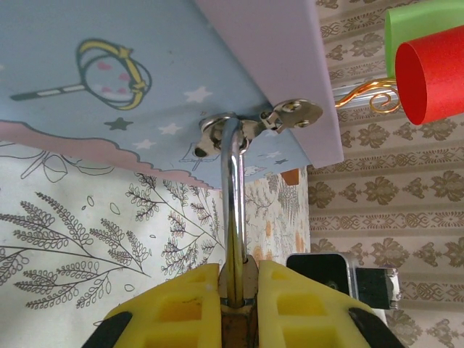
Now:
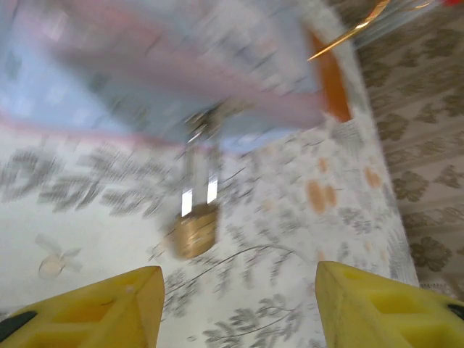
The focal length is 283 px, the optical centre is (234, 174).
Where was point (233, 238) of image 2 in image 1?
hidden
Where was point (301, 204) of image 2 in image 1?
hidden
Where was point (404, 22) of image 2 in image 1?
[348, 107]
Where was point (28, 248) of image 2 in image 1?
out of view
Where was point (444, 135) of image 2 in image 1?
[360, 215]
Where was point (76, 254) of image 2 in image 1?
out of view
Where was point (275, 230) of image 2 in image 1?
hidden
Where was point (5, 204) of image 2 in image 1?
out of view
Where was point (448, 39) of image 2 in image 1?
[377, 134]
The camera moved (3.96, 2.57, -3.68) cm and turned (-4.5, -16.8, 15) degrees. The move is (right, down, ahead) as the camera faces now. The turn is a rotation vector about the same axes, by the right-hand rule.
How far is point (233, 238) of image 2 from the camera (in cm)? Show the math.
In image 1: hidden, so can't triangulate
Depth ~ 20.3 cm
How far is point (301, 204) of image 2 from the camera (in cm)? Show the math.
In image 1: hidden, so can't triangulate
Depth ~ 28.6 cm
